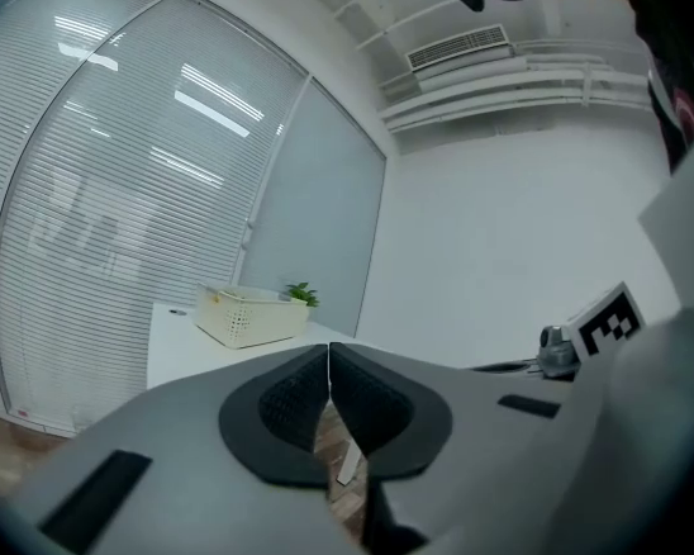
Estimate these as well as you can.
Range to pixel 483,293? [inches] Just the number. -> 50.1
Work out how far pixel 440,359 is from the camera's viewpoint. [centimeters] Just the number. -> 134.1
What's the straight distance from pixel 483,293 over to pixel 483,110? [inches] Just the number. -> 62.6
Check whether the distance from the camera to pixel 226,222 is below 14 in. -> no
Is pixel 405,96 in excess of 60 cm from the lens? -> yes
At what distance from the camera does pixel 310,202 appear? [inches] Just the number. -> 42.8
